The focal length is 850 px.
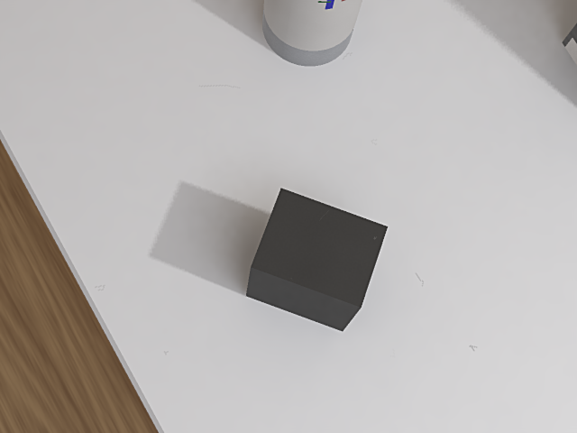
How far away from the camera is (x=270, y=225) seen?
330 millimetres

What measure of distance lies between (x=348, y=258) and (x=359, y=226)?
0.014 metres

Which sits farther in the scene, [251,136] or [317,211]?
[251,136]

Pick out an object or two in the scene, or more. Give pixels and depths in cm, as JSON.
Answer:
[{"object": "block", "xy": [315, 260], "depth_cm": 32.7}]

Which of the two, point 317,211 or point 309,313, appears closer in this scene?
point 317,211

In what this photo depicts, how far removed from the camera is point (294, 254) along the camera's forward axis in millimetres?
327

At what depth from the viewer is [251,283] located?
34.7 centimetres

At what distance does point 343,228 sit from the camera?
33.2cm

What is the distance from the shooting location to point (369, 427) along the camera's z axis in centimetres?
35.7

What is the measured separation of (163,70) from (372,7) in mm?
108

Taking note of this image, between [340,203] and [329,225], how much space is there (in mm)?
57

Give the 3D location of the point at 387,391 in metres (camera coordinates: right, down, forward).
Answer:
(0.042, 0.074, 0.363)

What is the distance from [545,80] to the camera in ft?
1.367

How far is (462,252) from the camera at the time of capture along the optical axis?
1.263ft

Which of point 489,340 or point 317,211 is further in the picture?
point 489,340

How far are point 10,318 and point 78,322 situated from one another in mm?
76

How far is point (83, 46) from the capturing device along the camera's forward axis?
40.1 centimetres

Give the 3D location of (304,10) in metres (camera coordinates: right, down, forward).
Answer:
(0.007, -0.088, 0.363)
